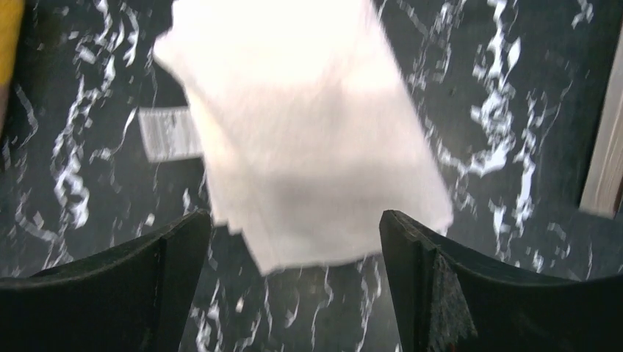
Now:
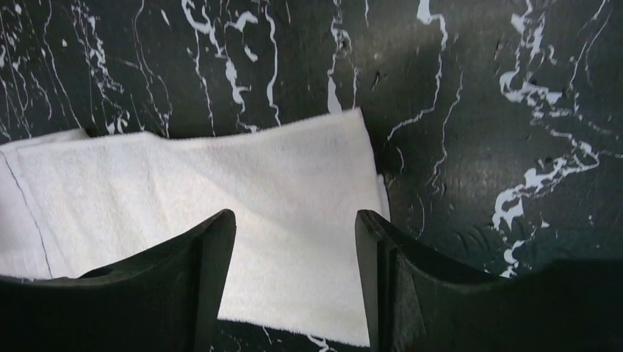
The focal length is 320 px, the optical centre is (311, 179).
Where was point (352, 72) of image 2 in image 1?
out of view
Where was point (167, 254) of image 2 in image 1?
on the gripper
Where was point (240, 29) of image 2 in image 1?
out of view
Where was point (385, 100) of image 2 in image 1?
out of view
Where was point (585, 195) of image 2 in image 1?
out of view
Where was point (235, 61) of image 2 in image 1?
out of view
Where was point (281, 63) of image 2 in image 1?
out of view
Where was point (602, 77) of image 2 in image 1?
out of view
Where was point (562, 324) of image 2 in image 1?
on the gripper
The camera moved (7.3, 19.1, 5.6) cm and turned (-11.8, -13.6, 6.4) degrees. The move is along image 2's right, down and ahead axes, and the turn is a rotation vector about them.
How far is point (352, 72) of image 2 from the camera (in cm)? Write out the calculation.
Same point in image 1: out of view, so can't triangulate
Estimated depth ≈ 19.5 cm
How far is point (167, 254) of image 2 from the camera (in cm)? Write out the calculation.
Same point in image 1: it moves with the camera, so can't triangulate
Estimated depth ≈ 8.8 cm
